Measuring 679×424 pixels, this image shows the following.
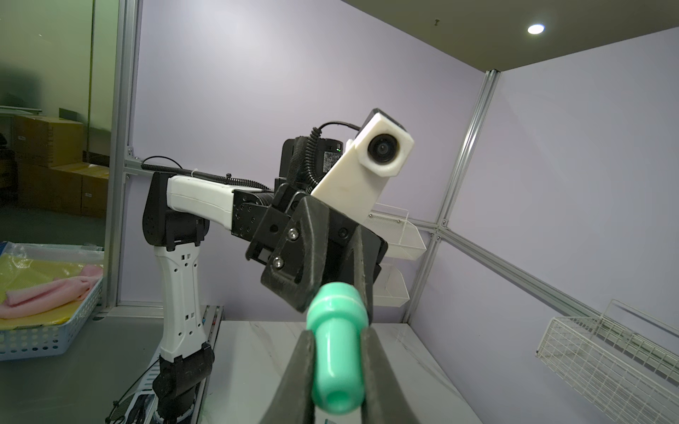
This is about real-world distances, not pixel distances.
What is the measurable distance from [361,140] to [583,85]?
741mm

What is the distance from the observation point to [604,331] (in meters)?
0.463

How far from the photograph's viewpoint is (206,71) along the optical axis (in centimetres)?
60.7

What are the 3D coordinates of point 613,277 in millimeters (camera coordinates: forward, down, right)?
(476, 133, 558)

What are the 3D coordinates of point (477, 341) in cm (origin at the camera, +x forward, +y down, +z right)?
(72.2, 38.1, 43.2)

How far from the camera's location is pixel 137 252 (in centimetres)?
67.0

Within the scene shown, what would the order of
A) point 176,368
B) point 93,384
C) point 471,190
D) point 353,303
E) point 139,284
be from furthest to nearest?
point 471,190 > point 139,284 > point 93,384 > point 176,368 > point 353,303

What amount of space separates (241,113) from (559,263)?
876 millimetres

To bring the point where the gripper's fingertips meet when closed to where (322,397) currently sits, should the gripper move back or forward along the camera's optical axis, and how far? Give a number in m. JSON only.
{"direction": "back", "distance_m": 0.022}

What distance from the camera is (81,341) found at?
0.564 m

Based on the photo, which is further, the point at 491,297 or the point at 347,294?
the point at 491,297

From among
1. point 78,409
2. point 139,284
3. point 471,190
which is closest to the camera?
point 78,409

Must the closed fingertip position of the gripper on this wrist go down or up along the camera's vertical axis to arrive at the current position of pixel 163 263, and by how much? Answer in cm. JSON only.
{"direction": "down", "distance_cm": 4.3}

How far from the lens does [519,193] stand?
26.65 inches

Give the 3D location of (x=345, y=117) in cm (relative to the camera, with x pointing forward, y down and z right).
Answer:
(72.9, -25.5, 3.1)

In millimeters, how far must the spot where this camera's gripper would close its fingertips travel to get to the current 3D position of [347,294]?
17

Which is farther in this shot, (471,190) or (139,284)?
(471,190)

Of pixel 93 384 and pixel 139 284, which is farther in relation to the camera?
pixel 139 284

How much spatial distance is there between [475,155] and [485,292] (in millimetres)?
429

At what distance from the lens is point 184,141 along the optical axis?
24.95 inches

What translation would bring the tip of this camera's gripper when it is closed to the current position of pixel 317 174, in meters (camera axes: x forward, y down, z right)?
(0.155, -0.082, -0.020)

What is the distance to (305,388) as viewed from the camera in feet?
0.220

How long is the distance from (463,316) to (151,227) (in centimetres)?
88.0

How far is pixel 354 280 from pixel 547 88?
0.832 m

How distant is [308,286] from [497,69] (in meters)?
0.975

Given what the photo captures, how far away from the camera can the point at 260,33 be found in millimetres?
617

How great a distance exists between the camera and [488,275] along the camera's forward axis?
722mm
